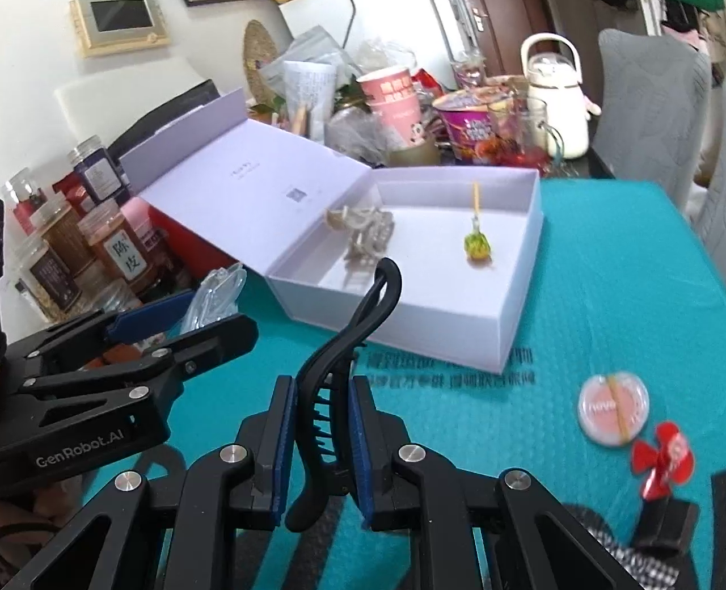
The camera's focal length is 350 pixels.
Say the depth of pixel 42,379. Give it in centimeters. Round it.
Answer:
Around 9 cm
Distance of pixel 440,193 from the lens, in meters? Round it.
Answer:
Around 0.42 m
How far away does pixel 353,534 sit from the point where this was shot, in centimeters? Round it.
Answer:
Around 18 cm
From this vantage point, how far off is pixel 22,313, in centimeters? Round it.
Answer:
Around 33 cm
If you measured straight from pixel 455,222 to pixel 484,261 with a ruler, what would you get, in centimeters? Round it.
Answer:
Around 8 cm
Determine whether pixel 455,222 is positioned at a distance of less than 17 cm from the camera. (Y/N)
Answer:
N
